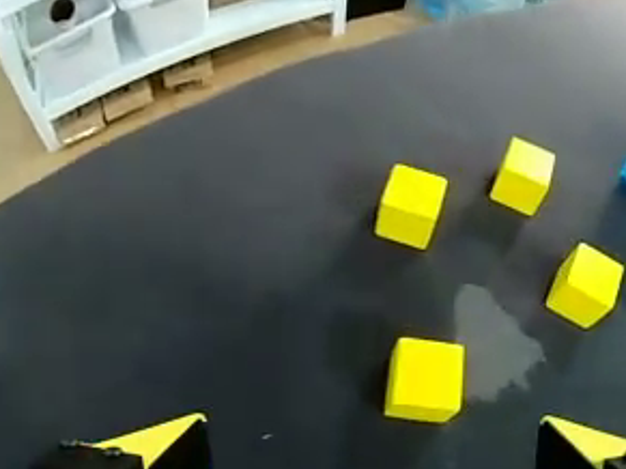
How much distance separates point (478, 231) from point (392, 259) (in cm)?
5.7

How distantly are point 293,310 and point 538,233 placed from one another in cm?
15.5

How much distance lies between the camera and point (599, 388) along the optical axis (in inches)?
7.72

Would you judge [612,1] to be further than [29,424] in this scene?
Yes

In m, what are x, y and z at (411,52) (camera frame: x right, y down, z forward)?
(0.080, -0.155, 0.357)

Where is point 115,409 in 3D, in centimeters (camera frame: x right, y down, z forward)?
(-10.1, 8.4, 19.8)

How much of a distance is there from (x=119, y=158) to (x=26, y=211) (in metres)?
0.077

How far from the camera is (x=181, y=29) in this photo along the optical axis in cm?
128.2

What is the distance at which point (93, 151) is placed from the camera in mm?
297

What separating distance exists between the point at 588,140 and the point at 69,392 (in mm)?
389

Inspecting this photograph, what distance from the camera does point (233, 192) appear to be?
0.891 feet

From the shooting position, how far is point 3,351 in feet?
0.707

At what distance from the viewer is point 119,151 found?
0.295 meters

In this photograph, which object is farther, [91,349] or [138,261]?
[138,261]

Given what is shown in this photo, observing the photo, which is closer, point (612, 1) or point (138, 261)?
point (138, 261)

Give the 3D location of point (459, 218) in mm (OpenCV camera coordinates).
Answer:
(86, -10, 259)

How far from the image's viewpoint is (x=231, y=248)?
24.9cm

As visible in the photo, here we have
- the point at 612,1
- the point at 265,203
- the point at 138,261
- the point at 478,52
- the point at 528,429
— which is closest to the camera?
the point at 528,429

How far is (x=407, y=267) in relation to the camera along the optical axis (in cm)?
24.1

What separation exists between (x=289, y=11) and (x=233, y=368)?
4.871 feet

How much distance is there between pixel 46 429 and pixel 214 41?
4.563 ft

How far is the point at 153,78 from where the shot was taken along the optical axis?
145.3cm

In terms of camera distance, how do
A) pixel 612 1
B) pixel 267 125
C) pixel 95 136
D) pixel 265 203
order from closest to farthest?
pixel 265 203, pixel 267 125, pixel 612 1, pixel 95 136
